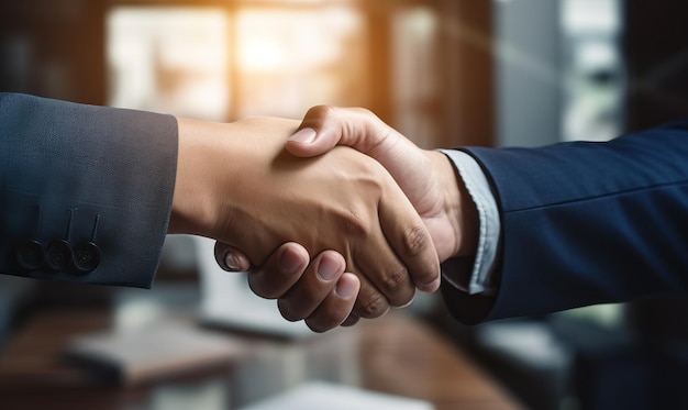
Could you estimate how far the white dress shirt cuff is from the camera? In cm, please. Answer: 62.2 centimeters
